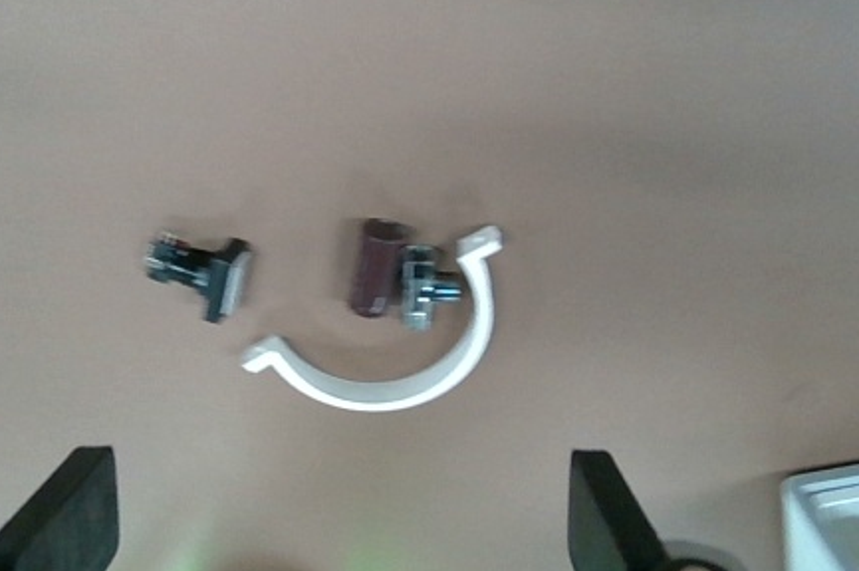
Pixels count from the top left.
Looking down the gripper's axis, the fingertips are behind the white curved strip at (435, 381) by 37 cm.
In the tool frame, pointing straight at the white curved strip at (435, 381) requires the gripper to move down.
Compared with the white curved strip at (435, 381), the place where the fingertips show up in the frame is lower.
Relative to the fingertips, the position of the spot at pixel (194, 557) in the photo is lower.
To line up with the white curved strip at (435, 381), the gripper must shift right.
